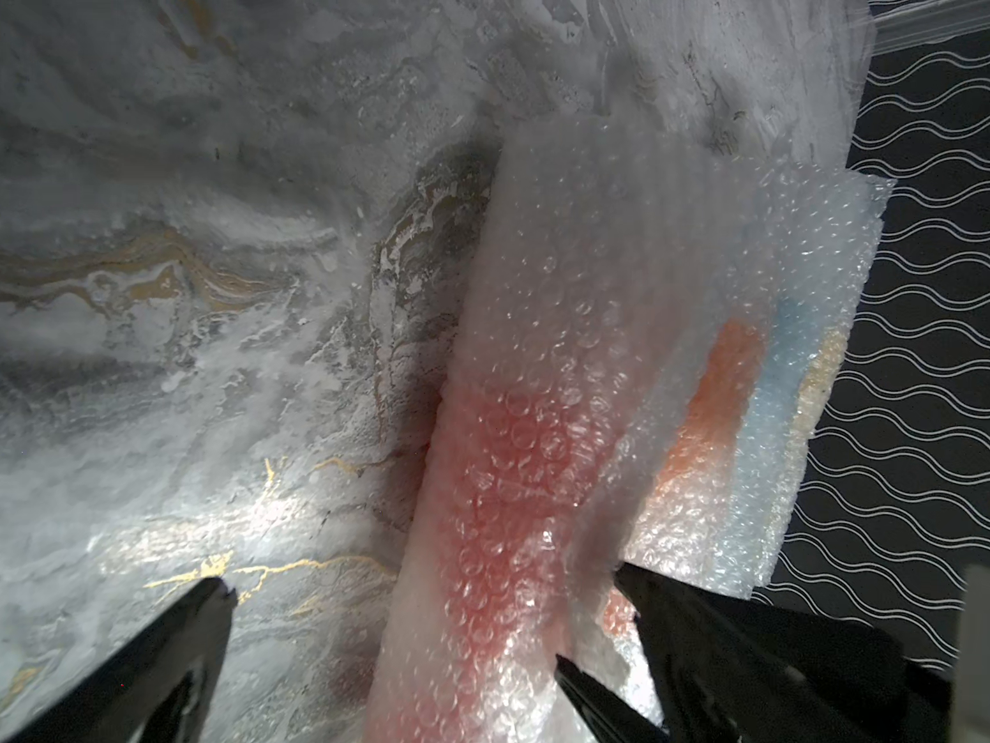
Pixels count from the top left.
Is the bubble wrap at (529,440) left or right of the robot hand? right
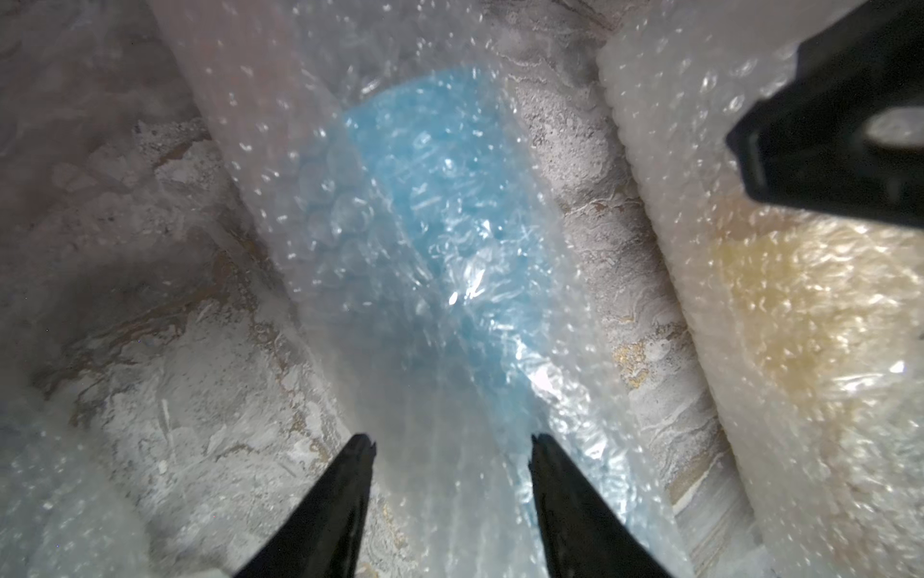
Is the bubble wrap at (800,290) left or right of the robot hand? right
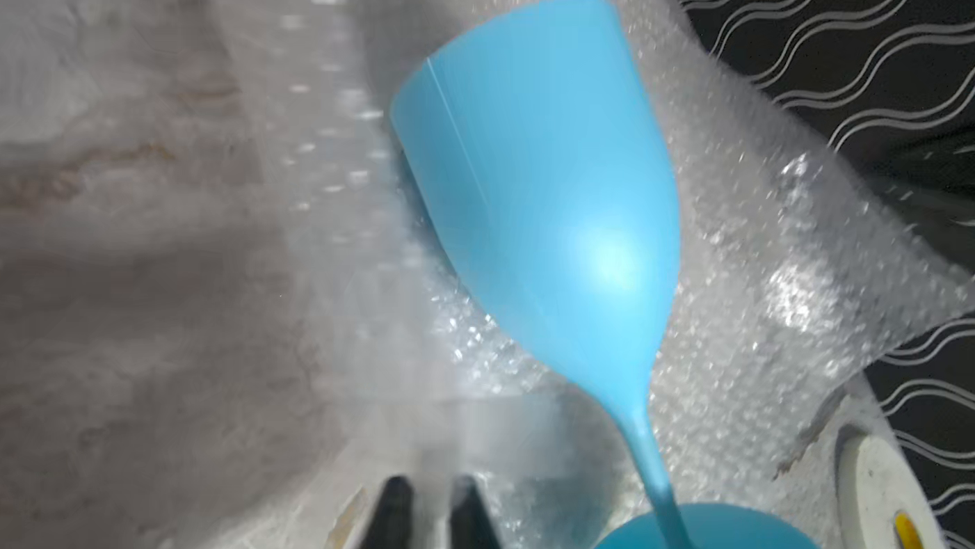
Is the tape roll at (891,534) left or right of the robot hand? right
